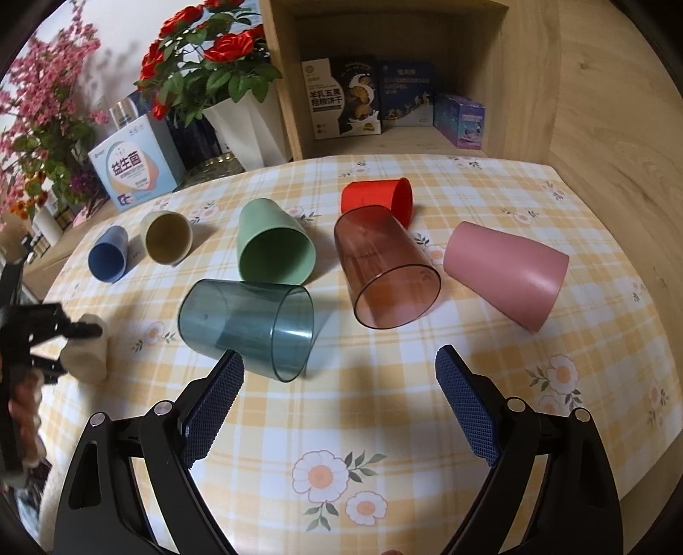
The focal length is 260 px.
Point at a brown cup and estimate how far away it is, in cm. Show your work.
Position in the image: (392, 282)
Edges: (372, 205), (405, 323)
Apparent size = sqrt((405 - 372)**2 + (323 - 205)**2) = 123 px
Real size ~ 10.6 cm
Distance from the camera = focal length * real size / apparent size = 260 * 10.6 / 123 = 22.4 cm
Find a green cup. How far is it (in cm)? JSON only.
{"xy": [276, 251], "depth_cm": 27.1}
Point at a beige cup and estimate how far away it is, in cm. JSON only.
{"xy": [164, 232], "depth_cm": 29.4}
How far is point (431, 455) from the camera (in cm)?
14.2
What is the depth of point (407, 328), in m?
0.211
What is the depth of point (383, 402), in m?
0.174
